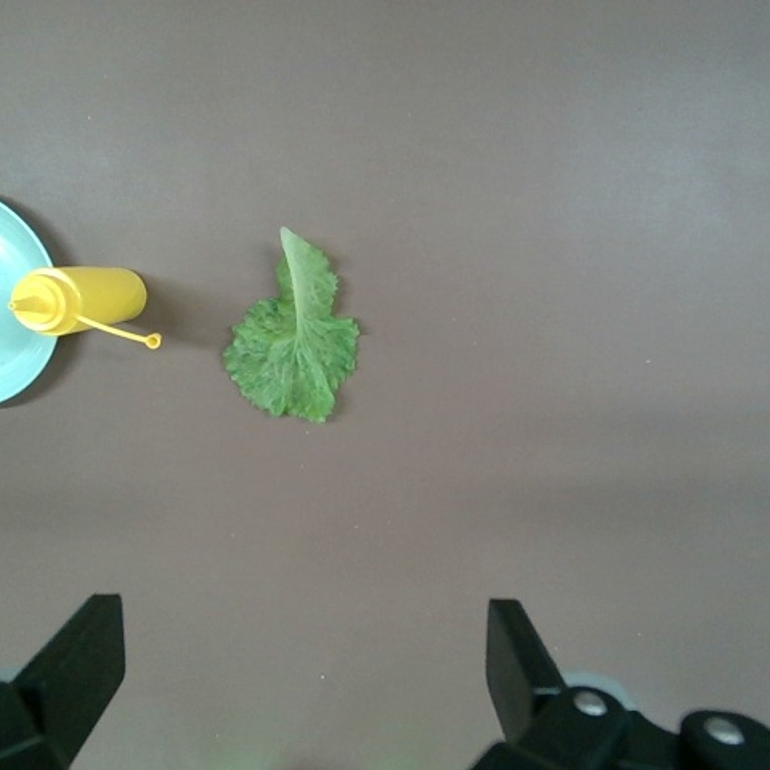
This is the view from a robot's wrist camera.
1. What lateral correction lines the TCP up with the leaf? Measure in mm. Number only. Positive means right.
-42
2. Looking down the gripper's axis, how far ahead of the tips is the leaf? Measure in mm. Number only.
405
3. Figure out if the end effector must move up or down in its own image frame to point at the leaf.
up
